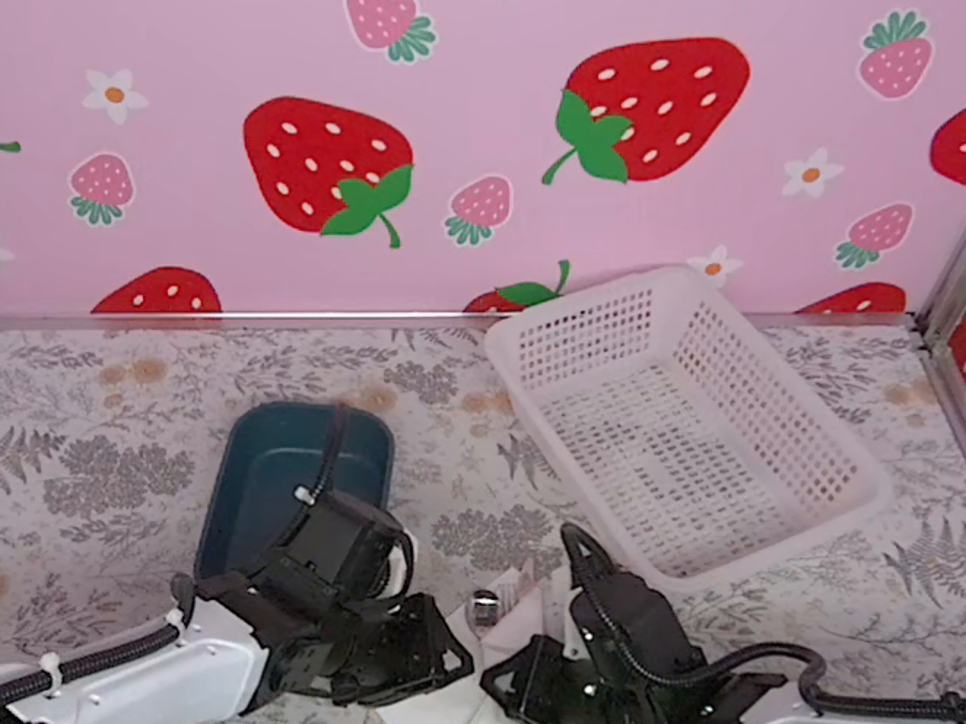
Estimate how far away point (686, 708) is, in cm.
72.4
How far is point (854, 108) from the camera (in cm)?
107.1
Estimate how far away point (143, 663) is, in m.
0.563
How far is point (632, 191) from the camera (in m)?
1.148
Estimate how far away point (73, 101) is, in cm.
106.9
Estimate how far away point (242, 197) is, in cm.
115.5
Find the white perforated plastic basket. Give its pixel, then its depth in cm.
(690, 450), 112.3 cm
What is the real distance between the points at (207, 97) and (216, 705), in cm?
66.8
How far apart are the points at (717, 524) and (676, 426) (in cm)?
12.8
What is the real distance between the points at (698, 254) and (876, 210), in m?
0.193
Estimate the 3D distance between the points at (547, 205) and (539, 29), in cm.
20.4
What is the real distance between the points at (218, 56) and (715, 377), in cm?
60.9
